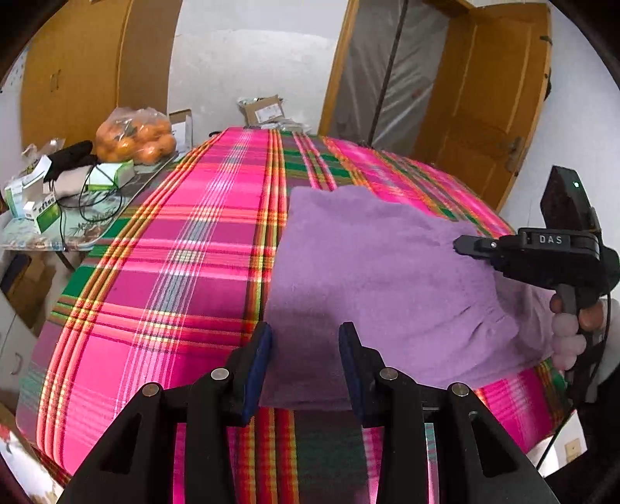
depth order the spot at pixel (x=264, y=247) vs the spot at pixel (x=309, y=60) - farther: The spot at pixel (x=309, y=60)
measured distance the spot at pixel (x=241, y=341) to the spot at pixel (x=353, y=372): 8 cm
sensor-to-spot at pixel (x=272, y=285) distance: 16 cm
range to the spot at pixel (x=429, y=164): 142 cm
straight-line distance the spot at pixel (x=264, y=247) to the spot at pixel (x=429, y=164): 167 cm
camera-to-spot at pixel (x=119, y=344) distance: 11 cm
the spot at pixel (x=241, y=341) z distance from camera: 14 cm
